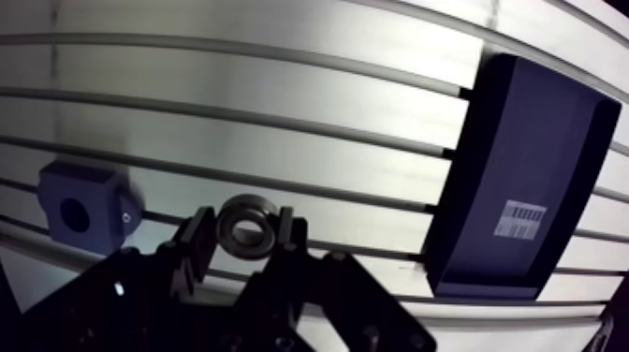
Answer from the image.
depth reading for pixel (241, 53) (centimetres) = 24.0
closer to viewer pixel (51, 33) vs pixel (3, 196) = pixel (51, 33)
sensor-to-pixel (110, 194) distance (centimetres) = 26.3
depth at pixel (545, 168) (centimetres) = 26.6
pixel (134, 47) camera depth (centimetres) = 23.2
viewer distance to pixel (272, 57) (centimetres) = 24.3
